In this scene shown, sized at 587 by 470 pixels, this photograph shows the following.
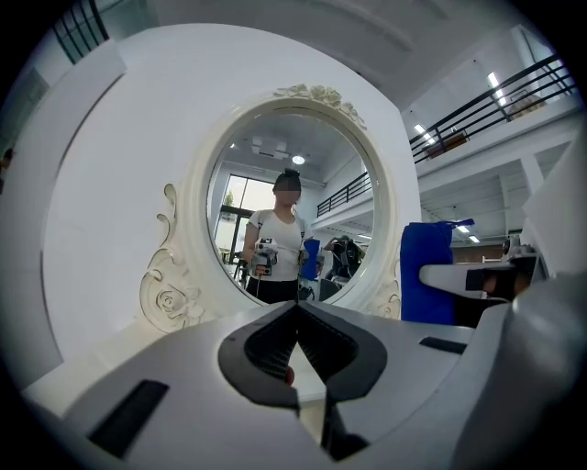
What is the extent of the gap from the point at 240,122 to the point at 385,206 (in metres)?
0.442

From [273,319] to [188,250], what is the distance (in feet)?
0.764

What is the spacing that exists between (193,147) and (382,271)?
53.2 cm

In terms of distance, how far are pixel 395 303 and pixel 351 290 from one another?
164 millimetres

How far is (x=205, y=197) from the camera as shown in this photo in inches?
9.68

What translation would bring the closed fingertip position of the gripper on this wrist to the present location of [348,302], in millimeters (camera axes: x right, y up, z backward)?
(117, -110, -186)

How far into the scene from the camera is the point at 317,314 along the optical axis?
0.271 ft

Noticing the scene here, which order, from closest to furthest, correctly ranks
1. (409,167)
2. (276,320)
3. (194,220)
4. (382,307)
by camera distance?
(276,320) → (194,220) → (382,307) → (409,167)

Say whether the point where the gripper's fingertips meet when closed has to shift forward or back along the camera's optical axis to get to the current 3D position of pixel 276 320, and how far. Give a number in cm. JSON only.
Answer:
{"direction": "back", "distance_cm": 3.3}

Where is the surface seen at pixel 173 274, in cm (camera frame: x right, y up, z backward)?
(-23.2, -8.0, -21.0)

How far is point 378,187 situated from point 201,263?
19.17 inches

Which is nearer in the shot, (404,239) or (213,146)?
(404,239)

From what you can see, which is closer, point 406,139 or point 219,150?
point 219,150

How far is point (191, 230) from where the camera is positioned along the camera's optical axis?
222mm

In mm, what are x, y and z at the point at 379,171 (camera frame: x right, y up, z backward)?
(254, 188, -360)

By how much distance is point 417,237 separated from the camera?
13.2 centimetres

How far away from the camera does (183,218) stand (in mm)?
219

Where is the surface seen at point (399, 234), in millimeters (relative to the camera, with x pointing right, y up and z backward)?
(298, -3, -342)

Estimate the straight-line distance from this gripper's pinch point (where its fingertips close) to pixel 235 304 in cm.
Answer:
19.7

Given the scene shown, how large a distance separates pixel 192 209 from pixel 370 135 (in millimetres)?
518

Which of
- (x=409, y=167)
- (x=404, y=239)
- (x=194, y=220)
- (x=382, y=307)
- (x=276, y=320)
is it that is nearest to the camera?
(x=276, y=320)

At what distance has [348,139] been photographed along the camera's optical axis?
39.4 centimetres

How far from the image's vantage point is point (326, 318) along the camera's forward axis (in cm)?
7.7

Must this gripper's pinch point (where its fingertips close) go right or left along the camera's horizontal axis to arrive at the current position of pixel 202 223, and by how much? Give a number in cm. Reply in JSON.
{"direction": "left", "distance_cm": 18.2}

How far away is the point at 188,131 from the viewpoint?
233 mm

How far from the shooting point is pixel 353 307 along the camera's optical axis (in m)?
0.290

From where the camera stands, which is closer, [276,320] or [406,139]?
[276,320]
